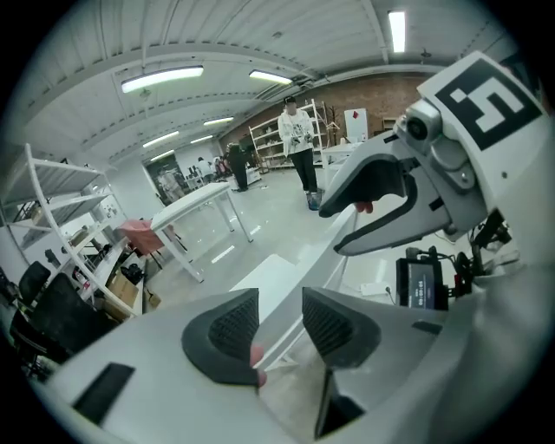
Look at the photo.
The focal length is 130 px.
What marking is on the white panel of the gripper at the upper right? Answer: It has a black square marker with a white pattern inside it.
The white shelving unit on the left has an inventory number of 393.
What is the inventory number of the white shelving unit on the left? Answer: Number 393
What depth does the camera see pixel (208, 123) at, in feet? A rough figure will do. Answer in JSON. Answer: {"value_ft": 12}
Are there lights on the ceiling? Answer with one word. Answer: Yes
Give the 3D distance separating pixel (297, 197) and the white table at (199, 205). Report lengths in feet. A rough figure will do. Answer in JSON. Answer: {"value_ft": 6}
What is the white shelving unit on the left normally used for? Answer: Storing and holding items
